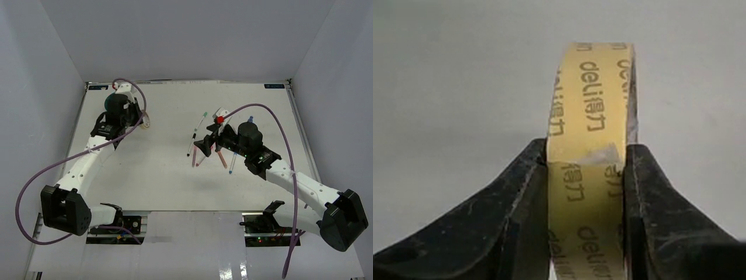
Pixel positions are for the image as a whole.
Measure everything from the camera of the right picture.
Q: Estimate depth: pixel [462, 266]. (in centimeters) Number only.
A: 7.1
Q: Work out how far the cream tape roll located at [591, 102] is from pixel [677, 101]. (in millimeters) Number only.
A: 233
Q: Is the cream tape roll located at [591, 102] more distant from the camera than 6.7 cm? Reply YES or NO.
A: YES.
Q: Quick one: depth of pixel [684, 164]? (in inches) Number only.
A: 14.2
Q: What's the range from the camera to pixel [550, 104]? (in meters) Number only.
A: 0.354
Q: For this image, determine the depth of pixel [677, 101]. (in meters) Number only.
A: 0.363
